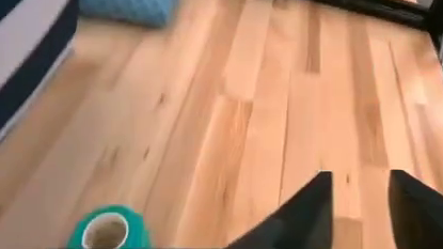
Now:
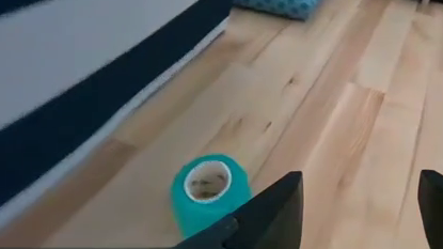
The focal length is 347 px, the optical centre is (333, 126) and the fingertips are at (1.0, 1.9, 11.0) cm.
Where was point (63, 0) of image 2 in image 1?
out of view
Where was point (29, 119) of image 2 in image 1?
out of view
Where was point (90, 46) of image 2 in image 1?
out of view
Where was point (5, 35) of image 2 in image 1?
out of view
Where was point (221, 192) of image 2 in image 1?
[121, 244]
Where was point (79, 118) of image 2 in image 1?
out of view
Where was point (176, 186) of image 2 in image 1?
[73, 245]
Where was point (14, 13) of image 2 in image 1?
out of view
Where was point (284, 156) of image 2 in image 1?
[168, 183]
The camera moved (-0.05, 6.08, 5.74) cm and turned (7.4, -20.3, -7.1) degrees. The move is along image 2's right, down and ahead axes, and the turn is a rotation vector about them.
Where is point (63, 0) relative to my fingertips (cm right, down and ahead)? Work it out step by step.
Same point in image 1: out of view, so can't triangulate
Estimated depth: about 17.7 cm
Right of the camera: about -14.0 cm
Down from the camera: about -6.5 cm
From the fingertips = (right, down, depth) - fingertips = (-14.0, -6.5, 17.7) - (1.0, 1.9, 11.0) = (-15.0, -8.4, 6.7) cm
Between the fingers? no
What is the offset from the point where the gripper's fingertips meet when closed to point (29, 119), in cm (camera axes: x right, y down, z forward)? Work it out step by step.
Same point in image 1: out of view, so can't triangulate
Estimated depth: about 19.8 cm
Right of the camera: about -17.6 cm
Down from the camera: about -0.4 cm
From the fingertips = (right, down, depth) - fingertips = (-17.6, -0.4, 19.8) - (1.0, 1.9, 11.0) = (-18.6, -2.3, 8.8) cm
Between the fingers? no
